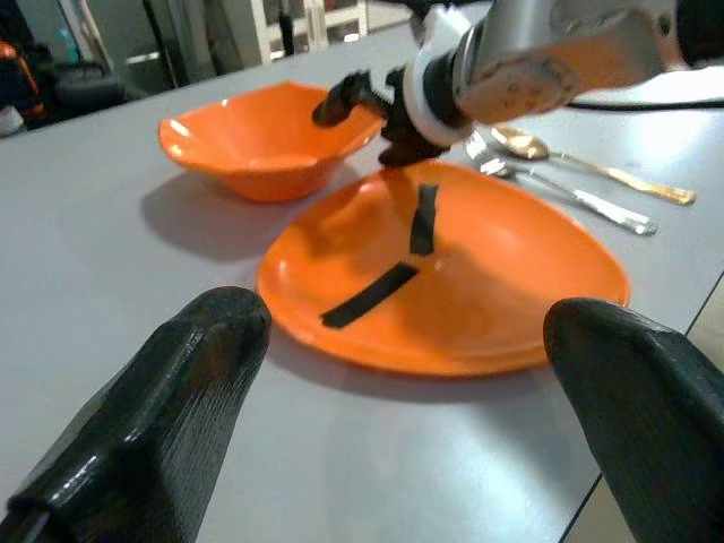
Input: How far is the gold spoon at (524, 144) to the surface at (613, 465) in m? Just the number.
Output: 0.428
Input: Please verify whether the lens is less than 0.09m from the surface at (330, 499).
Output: No.
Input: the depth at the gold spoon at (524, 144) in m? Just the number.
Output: 0.458
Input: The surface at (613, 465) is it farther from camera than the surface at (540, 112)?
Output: No.
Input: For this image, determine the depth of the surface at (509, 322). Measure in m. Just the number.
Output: 0.273
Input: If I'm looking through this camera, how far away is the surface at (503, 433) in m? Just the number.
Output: 0.224
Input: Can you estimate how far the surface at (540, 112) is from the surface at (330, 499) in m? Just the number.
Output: 0.230
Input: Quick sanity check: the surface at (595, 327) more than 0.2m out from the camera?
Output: No.
